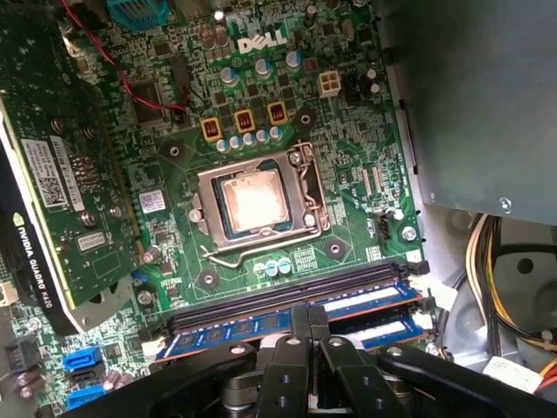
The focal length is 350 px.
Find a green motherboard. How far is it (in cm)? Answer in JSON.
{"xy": [267, 119], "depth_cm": 18.9}
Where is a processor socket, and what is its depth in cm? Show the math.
Location: (262, 202)
Endpoints: (197, 224), (321, 187)
Span in the image = √((321 − 197)² + (224 − 187)²) = 129 px
Physical span ≈ 7.3 cm
Distance = focal length × physical span ÷ span in the image = 350 × 7.3 ÷ 129 = 19.8 cm
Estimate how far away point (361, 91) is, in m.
0.19
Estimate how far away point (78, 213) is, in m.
0.14
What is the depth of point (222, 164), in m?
0.19
